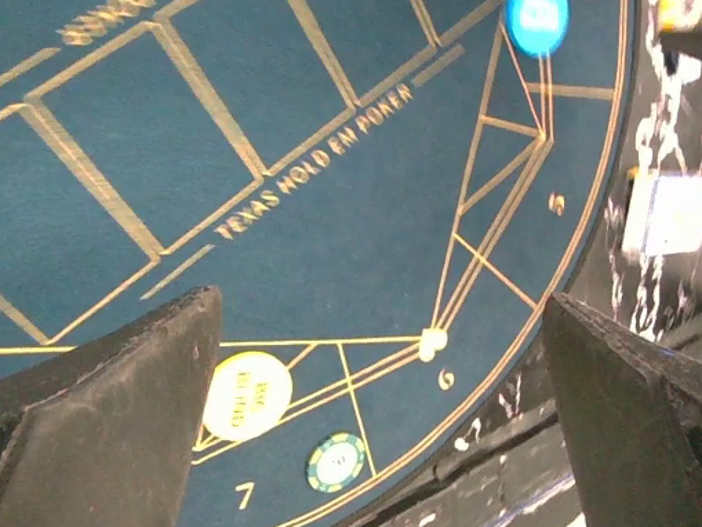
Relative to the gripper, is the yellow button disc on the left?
yes
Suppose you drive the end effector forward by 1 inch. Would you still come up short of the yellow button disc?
yes
